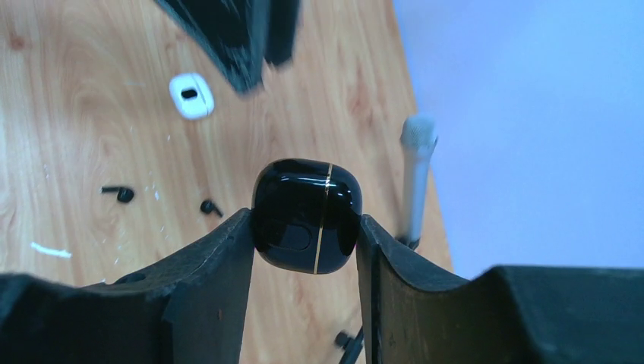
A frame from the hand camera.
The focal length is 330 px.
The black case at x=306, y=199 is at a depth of 12.2cm.
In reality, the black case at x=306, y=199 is 4.2cm wide.
